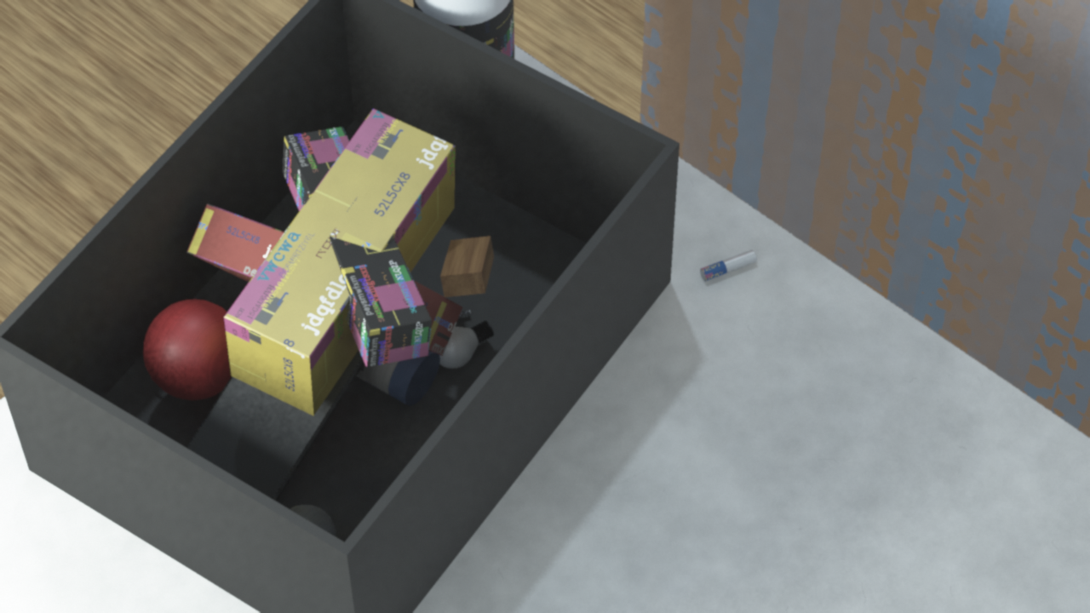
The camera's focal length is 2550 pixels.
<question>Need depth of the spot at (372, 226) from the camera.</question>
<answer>5.8 feet.</answer>
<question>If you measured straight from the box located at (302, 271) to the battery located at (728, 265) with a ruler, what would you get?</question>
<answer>1.2 feet.</answer>
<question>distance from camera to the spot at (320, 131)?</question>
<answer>6.0 feet.</answer>
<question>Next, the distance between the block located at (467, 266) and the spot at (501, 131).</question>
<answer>0.5 feet.</answer>
